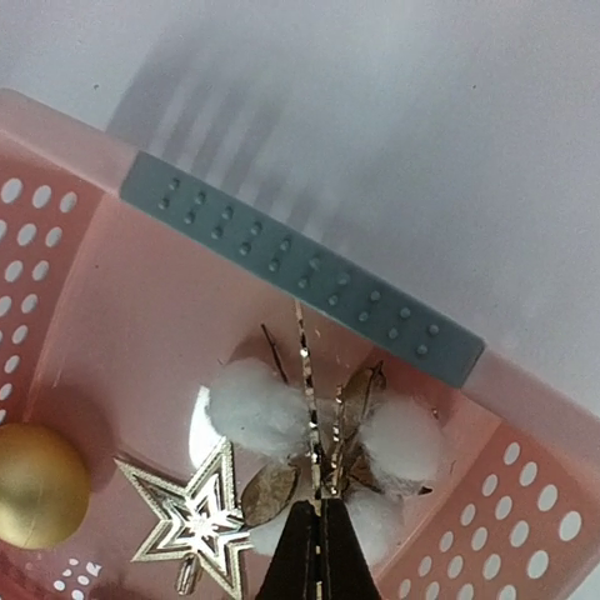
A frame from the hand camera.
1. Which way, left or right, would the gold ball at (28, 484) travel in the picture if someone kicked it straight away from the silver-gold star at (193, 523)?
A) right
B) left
B) left
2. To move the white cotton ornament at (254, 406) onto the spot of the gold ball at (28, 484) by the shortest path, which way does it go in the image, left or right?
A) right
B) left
B) left
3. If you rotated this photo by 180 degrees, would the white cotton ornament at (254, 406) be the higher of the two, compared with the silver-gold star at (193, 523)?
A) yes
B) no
B) no
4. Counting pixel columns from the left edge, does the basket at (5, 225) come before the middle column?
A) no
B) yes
B) yes
